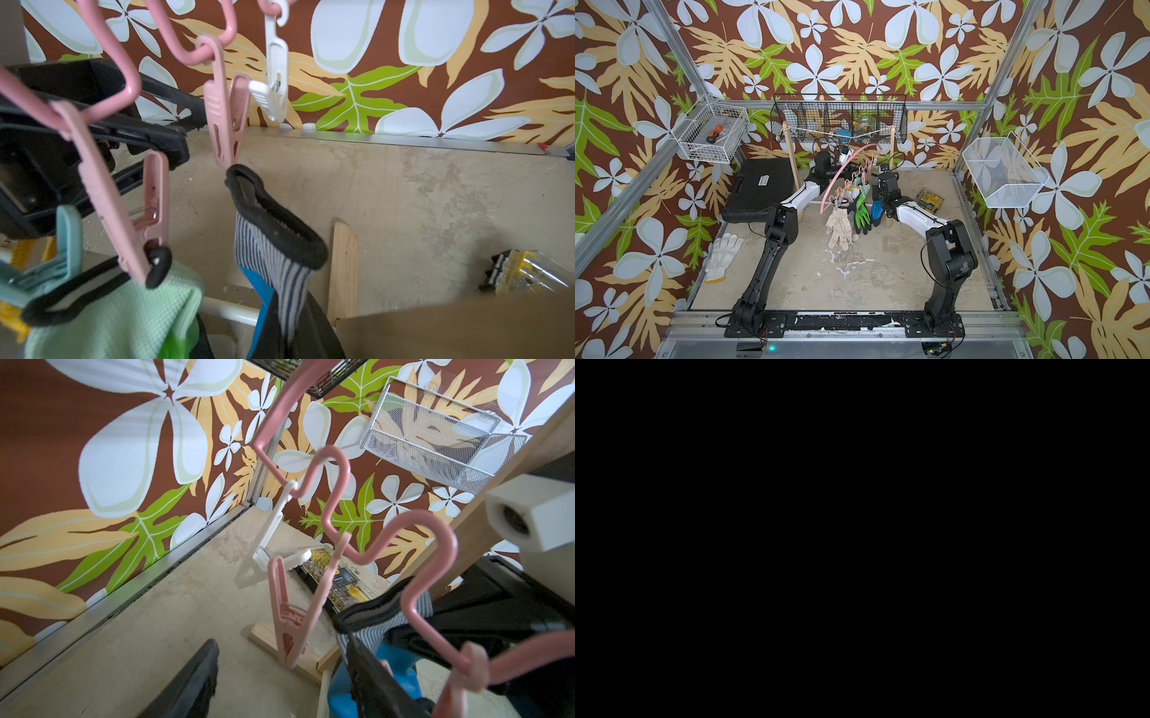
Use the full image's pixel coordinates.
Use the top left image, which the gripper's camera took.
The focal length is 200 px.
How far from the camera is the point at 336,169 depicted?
31.6cm

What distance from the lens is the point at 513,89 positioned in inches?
11.23

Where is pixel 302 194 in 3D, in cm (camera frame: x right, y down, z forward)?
(2.3, 2.2, 29.4)

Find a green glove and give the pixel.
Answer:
[123, 310]

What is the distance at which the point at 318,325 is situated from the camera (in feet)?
0.22

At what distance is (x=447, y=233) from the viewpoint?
259 millimetres

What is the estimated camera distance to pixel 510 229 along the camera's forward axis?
259 millimetres

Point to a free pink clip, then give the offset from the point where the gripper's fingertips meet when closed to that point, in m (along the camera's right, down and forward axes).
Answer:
[226,118], offset (-0.034, -0.082, 0.016)

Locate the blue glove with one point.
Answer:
[273,254]

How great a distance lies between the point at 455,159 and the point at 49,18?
24.88 inches

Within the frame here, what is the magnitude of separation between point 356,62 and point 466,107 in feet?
0.64

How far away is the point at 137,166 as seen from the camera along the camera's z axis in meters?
0.10

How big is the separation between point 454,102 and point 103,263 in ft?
1.43

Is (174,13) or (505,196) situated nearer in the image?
(174,13)

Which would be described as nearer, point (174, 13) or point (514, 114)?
point (174, 13)

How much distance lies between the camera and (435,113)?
0.33m

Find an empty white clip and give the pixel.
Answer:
(274,78)

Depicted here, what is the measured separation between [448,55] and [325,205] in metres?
0.24

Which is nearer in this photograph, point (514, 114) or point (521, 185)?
point (521, 185)

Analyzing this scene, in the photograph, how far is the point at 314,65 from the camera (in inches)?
11.57

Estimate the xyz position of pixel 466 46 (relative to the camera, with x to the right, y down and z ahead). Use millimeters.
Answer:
(226, -154, 252)
